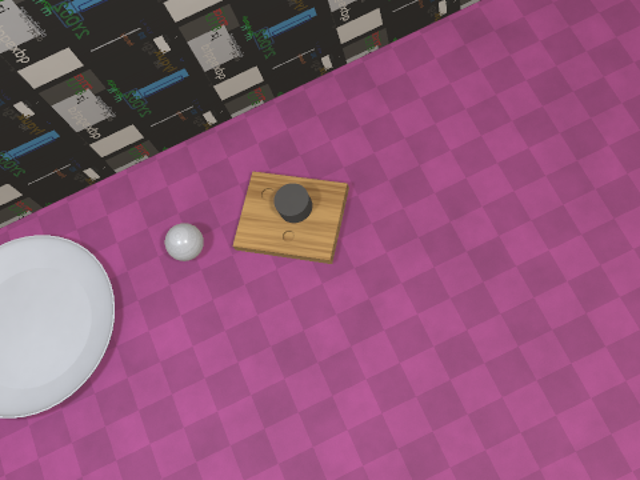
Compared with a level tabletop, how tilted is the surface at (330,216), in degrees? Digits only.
0
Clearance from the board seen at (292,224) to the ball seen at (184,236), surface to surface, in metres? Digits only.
0.032
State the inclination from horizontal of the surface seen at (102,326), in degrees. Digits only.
20
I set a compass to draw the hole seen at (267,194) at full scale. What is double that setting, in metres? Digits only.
0.015
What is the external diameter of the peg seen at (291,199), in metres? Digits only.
0.037
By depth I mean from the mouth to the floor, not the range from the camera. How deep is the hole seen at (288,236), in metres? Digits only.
0.004
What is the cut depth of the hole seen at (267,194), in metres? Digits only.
0.003
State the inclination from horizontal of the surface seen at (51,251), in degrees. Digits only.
21
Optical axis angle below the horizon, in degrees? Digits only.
66
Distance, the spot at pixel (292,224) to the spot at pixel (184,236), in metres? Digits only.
0.113
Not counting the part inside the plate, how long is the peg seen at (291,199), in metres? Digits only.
0.021
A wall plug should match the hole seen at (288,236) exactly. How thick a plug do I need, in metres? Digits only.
0.013
